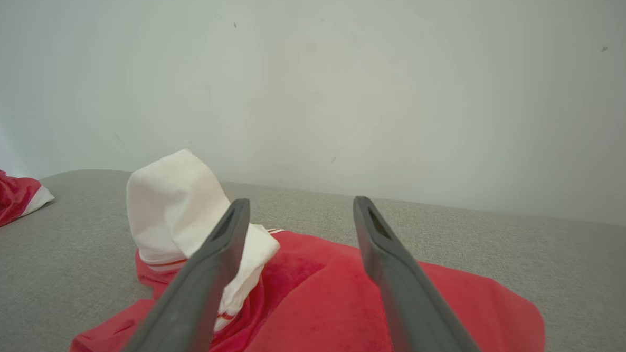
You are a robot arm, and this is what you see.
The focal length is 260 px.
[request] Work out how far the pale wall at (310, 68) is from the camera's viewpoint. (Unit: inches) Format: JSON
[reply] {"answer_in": 18.9}
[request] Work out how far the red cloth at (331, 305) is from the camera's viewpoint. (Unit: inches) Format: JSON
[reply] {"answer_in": 5.7}
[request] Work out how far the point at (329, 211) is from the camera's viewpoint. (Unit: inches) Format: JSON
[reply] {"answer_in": 13.1}
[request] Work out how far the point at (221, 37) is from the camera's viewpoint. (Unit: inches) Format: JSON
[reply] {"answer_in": 19.9}
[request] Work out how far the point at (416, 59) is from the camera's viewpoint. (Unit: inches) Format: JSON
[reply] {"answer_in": 16.9}
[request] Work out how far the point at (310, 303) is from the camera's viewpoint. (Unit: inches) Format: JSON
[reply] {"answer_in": 5.7}
